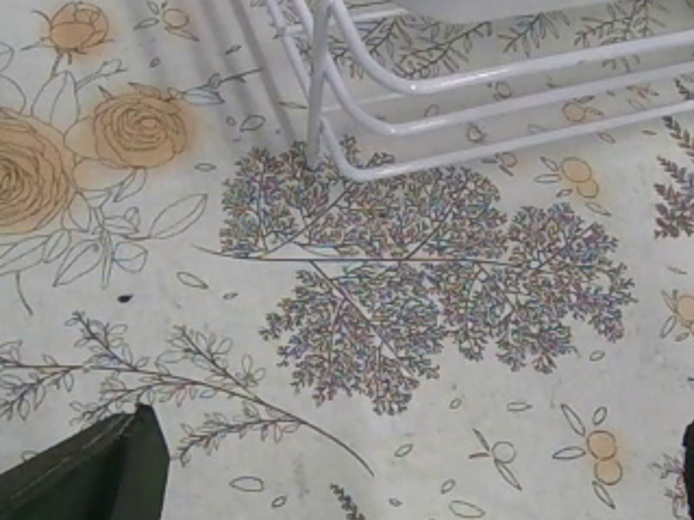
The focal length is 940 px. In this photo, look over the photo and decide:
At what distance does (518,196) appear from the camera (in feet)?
0.997

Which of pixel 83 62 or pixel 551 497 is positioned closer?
pixel 551 497

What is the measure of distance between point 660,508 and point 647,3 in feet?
0.650

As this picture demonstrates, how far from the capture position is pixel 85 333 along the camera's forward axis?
25.2 cm

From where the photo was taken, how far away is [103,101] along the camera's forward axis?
0.938ft

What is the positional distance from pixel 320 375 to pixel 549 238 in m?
0.091

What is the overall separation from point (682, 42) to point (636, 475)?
0.144m

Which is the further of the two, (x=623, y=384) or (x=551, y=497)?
(x=623, y=384)

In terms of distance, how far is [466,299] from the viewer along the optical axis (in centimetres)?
28.2

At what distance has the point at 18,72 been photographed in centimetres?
28.4

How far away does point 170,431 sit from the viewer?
0.245 metres

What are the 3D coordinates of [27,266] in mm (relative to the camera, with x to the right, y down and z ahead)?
(-84, 2, 257)

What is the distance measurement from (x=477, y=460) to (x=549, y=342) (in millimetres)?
46

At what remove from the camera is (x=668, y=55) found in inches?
13.79

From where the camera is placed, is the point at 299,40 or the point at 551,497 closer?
the point at 551,497

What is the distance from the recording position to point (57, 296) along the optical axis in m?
0.256

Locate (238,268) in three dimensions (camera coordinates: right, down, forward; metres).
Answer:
(-0.030, 0.003, 0.271)
